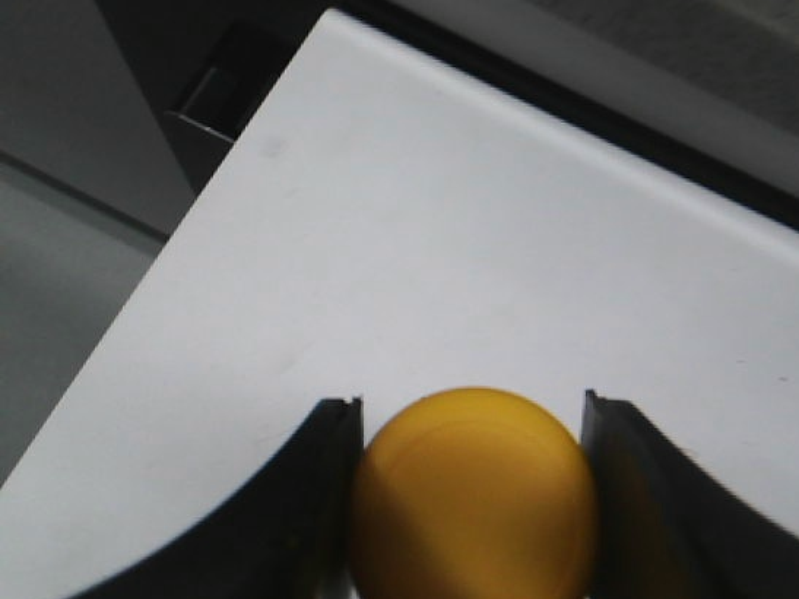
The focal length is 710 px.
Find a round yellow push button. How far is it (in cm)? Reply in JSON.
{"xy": [475, 504], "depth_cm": 10.2}
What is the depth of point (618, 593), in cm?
10.1
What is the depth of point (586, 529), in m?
0.103
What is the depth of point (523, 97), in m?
0.331
